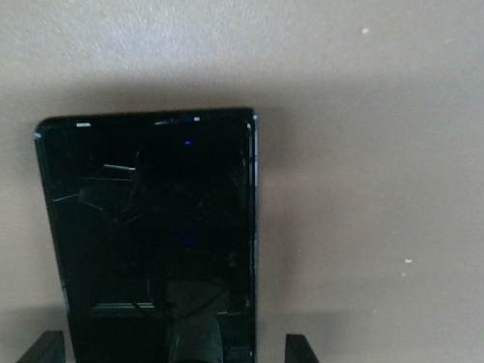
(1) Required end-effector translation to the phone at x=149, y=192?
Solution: 6 mm left; 69 mm up; 41 mm back.
